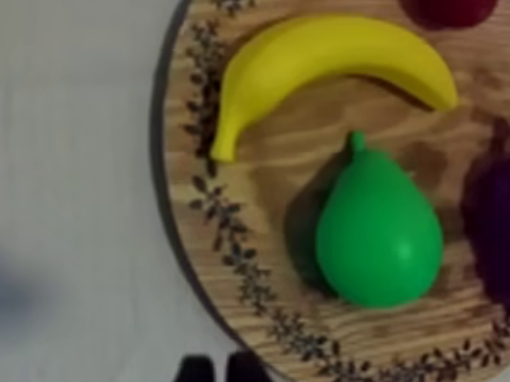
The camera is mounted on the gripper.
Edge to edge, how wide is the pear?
~3 inches
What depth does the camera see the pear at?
~12 inches
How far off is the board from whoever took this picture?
~14 inches
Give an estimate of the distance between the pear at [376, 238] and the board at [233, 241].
~3 inches
